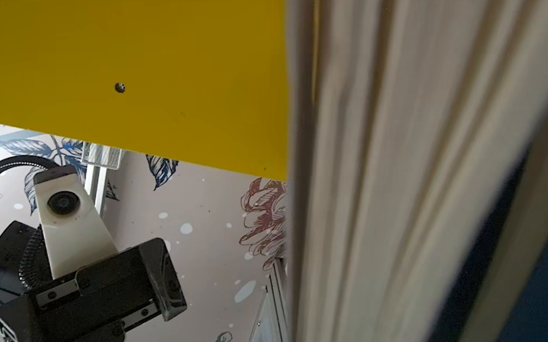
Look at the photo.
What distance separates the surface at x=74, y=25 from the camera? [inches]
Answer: 8.6 in
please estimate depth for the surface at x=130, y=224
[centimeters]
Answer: 74.3 cm
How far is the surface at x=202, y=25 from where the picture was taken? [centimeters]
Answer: 22.6 cm
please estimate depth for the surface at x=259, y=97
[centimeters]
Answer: 24.6 cm
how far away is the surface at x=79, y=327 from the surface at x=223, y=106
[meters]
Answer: 0.220 m
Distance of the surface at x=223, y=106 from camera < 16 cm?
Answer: No
